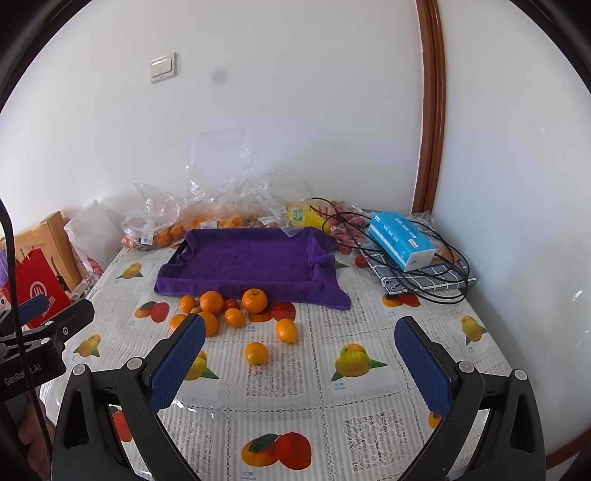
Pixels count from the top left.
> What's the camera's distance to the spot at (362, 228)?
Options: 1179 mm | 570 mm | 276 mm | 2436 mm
570 mm
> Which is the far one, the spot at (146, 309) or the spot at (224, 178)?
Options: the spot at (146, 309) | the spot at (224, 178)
the spot at (224, 178)
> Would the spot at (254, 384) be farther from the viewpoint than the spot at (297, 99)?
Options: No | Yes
No
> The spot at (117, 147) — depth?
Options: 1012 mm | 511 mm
511 mm
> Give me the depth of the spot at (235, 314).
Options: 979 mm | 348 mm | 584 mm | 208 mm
348 mm
